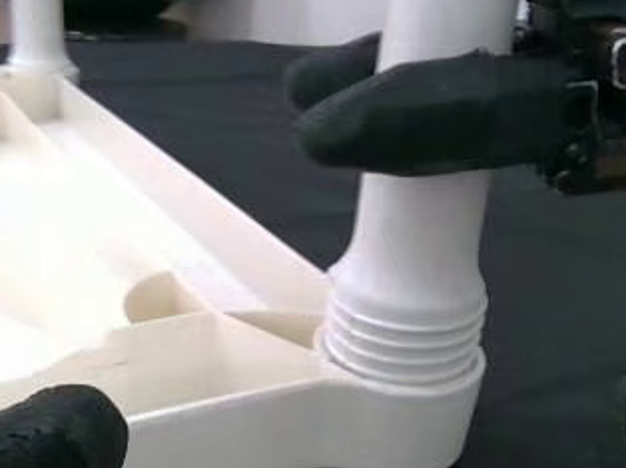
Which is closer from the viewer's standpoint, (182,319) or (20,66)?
(182,319)

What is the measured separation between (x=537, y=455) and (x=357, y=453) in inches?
2.61

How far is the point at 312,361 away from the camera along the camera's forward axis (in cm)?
24.4

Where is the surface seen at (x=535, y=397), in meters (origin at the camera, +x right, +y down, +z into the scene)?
(0.082, 0.061, 0.296)

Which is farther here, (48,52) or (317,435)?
(48,52)

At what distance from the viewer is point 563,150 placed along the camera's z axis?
0.206m

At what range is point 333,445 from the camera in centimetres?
23.7

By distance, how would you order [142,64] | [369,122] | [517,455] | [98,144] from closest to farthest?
[369,122]
[517,455]
[98,144]
[142,64]

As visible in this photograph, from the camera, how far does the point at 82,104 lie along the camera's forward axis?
21.70 inches

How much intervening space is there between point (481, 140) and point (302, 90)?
67mm

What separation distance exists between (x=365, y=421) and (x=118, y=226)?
8.28 inches

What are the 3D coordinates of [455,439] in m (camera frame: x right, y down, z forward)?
(0.043, 0.063, 0.242)

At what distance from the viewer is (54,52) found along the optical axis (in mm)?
608

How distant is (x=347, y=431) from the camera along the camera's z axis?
0.234 m

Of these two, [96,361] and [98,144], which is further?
[98,144]

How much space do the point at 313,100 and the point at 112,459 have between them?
164 mm

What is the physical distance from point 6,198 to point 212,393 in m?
0.212

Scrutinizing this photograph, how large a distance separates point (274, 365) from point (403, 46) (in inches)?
4.08

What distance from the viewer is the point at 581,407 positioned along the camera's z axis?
0.293m

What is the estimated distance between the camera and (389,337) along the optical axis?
23.2 cm

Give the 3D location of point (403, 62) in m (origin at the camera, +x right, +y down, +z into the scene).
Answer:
(0.023, -0.043, 0.211)

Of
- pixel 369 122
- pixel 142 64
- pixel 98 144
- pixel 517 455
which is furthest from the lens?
pixel 142 64

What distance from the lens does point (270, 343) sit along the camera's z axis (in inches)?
9.95
